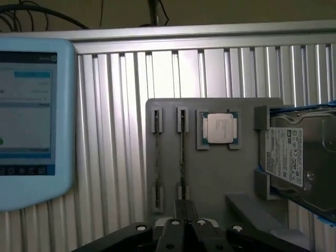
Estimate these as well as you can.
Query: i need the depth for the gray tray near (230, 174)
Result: 0.31 metres
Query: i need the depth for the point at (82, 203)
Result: 0.31 metres
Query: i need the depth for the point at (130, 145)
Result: 0.31 metres
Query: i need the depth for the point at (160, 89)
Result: 0.31 metres
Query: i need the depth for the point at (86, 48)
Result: 0.31 metres
